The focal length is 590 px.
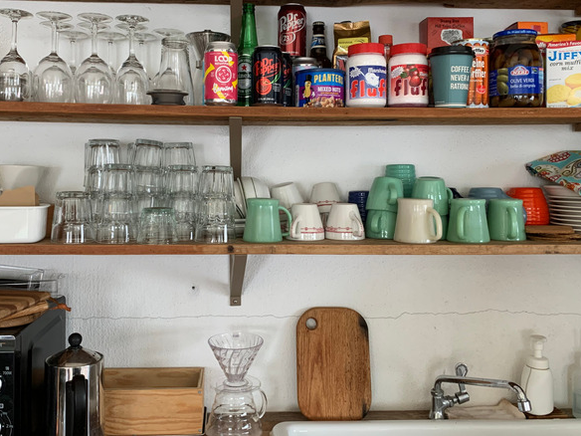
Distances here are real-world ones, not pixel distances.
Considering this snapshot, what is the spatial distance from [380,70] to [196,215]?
0.61m

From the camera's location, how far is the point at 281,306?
5.94ft

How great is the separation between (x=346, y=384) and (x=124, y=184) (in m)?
0.88

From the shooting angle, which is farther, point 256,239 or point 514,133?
point 514,133

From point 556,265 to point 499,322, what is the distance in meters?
0.25

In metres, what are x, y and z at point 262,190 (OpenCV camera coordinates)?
(-0.08, -0.08, 1.68)

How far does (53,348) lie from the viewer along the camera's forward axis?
1.59m

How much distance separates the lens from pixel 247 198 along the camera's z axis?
63.9 inches

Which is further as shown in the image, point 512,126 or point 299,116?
point 512,126

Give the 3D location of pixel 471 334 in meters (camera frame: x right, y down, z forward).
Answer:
(0.56, 0.37, 1.88)

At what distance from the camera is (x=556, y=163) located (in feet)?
5.89

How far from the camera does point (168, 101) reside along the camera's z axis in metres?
1.48

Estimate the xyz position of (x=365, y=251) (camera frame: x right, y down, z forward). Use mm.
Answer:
(184, 82, 1461)

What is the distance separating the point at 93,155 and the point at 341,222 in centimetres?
71

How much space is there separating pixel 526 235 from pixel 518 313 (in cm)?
37

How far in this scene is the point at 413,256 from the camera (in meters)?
1.86

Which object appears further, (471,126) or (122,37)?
(471,126)

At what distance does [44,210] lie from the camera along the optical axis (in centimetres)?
149

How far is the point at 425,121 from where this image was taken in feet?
5.71

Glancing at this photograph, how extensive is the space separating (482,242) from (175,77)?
91cm

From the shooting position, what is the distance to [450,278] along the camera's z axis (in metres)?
1.87
